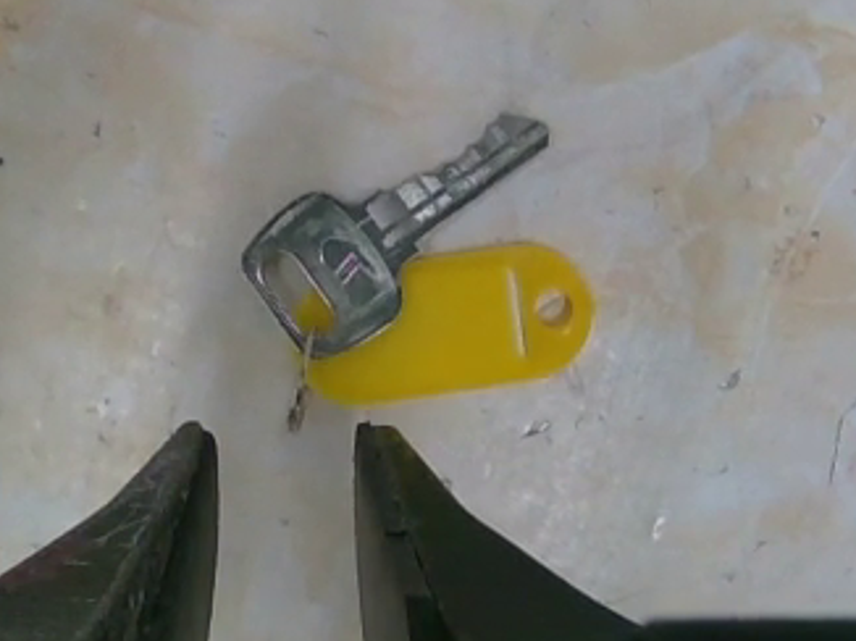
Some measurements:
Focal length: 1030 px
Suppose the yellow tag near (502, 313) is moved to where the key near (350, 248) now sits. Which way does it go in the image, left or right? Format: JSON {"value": "left"}
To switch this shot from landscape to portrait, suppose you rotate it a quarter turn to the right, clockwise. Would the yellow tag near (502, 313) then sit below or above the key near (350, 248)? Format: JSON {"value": "below"}
